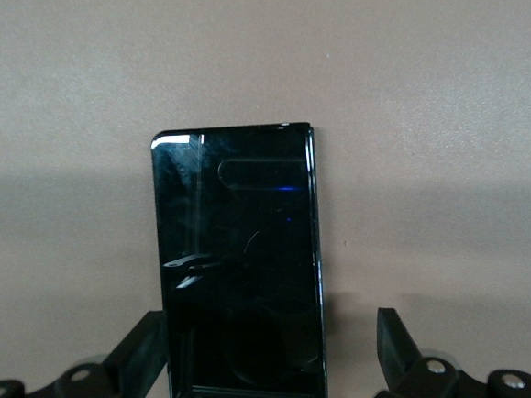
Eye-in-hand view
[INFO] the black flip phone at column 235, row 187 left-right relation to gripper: left
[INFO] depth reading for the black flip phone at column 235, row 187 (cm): 15.2
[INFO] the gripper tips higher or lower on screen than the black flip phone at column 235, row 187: lower
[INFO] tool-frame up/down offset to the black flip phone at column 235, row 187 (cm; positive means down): -6.1
